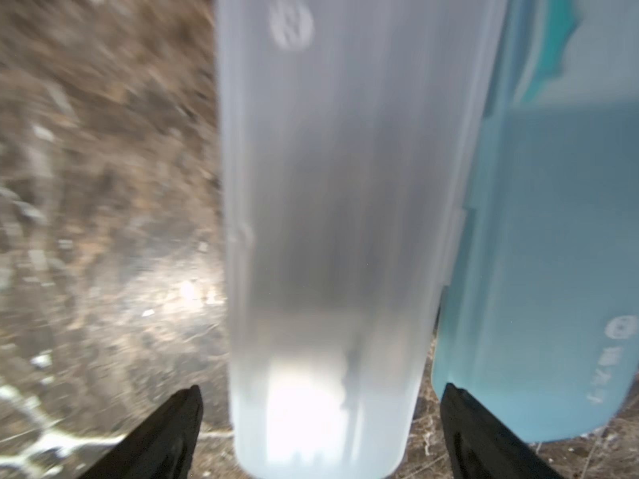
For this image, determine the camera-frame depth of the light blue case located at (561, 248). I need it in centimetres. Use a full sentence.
The depth of the light blue case located at (561, 248) is 9.6 cm.
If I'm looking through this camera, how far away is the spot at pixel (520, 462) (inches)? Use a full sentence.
Along the camera's viewing axis, the spot at pixel (520, 462) is 2.4 in out.
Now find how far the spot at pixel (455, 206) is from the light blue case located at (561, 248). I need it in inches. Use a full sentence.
The segment joining the light blue case located at (561, 248) and the spot at pixel (455, 206) has a length of 1.5 in.
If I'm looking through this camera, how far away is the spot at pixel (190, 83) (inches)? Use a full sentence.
The depth of the spot at pixel (190, 83) is 3.7 in.
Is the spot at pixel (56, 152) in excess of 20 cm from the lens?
No
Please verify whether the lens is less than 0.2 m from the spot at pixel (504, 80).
Yes
